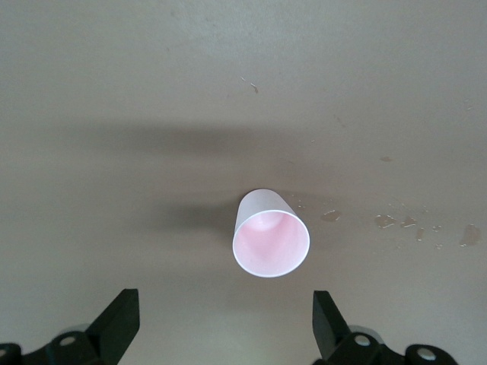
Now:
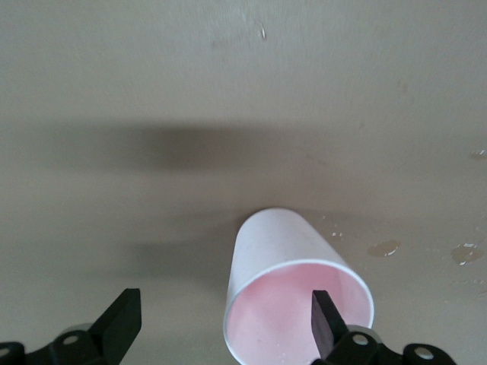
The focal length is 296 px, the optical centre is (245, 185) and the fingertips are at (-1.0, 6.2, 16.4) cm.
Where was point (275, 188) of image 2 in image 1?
[262, 176]
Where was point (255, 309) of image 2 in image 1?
[248, 244]
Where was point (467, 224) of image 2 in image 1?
[384, 202]
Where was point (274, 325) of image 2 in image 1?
[260, 254]
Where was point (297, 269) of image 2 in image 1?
[275, 227]
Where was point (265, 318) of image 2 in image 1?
[255, 251]
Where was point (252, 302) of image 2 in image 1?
[246, 239]
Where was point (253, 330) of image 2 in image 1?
[247, 254]
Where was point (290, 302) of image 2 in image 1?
[270, 244]
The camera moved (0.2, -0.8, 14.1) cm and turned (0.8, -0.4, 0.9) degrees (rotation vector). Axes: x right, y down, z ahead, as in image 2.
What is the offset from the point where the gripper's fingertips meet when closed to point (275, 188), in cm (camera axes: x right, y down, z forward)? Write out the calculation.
Match in image 1: (262, 176)
Lens distortion: small, but the parallax is too slight for a reliable depth
Estimated depth: about 21.0 cm
Right of the camera = (x - centre x) * depth / focal length = (275 - 245) * 21.0 / 296 = 2.1 cm
Down from the camera = (y - centre y) * depth / focal length = (188 - 185) * 21.0 / 296 = 0.2 cm
From the fingertips = (right, down, depth) - fingertips = (2.1, 0.2, 21.0) - (-1.0, 6.2, 16.4) = (3.1, -6.0, 4.6) cm
Would closing now pinch that exact spot? no
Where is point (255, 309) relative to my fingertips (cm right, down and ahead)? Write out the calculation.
Match in image 1: (248, 244)
Lens distortion: small
With the camera's turn undone = (248, 244) rotated by (-0.8, 0.4, -0.9) degrees = (251, 248)
Shift in y = 248 - 309 = -61 px
Pixels from centre = 248 - 185 = 63 px
Depth = (focal length * move down - pixels from centre * move ahead) / shift = (296 * (-0.8) - 63 * 14.1) / (-61) = (-236.8 - 888.3) / (-61) = -1125.1 / (-61) = 18.4 cm
Right of the camera = (x - centre x) * depth / focal length = (255 - 245) * 18.4 / 296 = 0.6 cm
Down from the camera = (y - centre y) * depth / focal length = (309 - 185) * 18.4 / 296 = 7.7 cm
From the fingertips = (right, down, depth) - fingertips = (0.6, 7.7, 18.4) - (-1.0, 6.2, 16.4) = (1.6, 1.5, 2.0) cm
Would closing now pinch that exact spot? no
